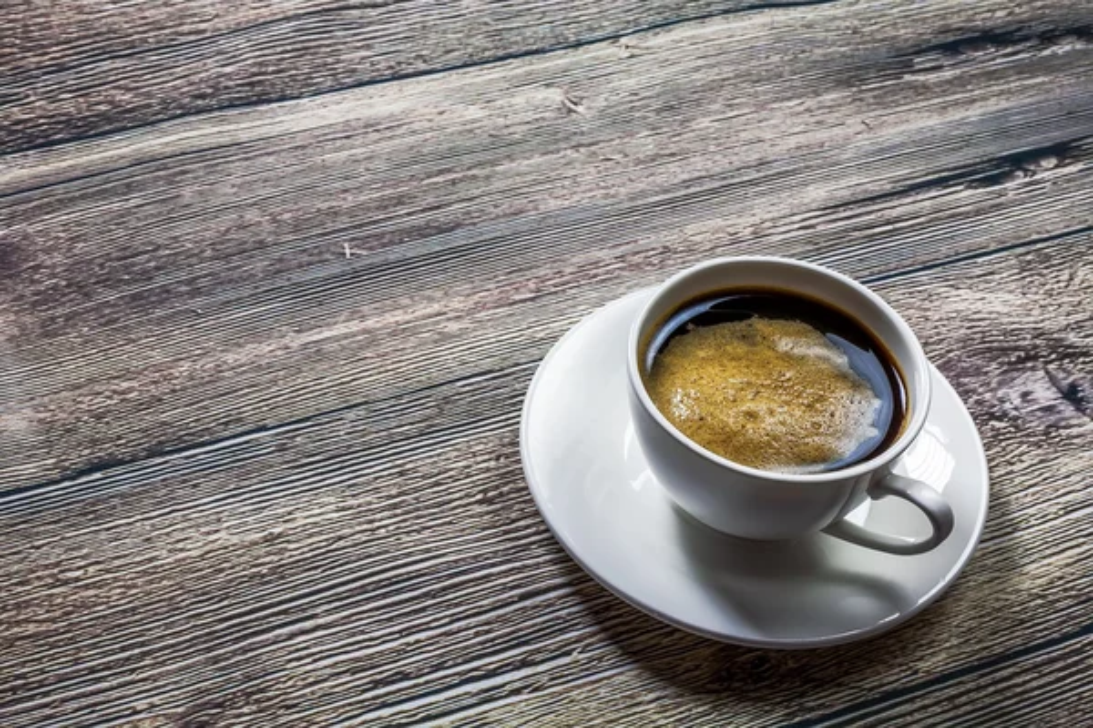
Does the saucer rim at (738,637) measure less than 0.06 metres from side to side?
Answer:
No
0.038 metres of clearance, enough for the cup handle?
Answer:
Yes
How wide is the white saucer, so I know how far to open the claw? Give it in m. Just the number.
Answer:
0.140
